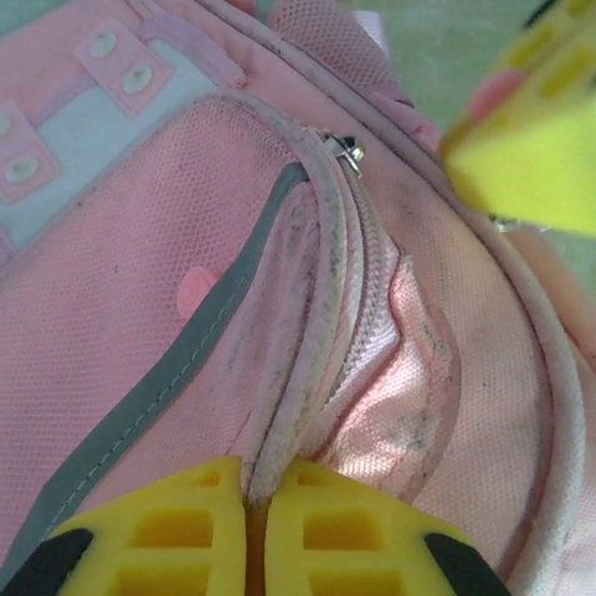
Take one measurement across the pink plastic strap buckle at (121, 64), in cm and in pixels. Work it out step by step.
True size ≈ 2.4 cm
Edges: (103, 86), (142, 42)
Size in pixels = √((142 − 103)² + (86 − 42)²) = 59 px
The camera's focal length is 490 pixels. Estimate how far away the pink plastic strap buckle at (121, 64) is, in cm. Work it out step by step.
Distance from the camera = focal length × true size / size in pixels = 490 × 2.4 / 59 = 19.9 cm
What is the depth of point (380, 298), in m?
0.093
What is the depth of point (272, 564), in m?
0.057
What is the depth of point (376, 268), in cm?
9.3
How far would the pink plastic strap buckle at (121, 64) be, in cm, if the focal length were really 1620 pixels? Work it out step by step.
Distance from the camera = focal length × true size / size in pixels = 1620 × 2.4 / 59 = 65.9 cm
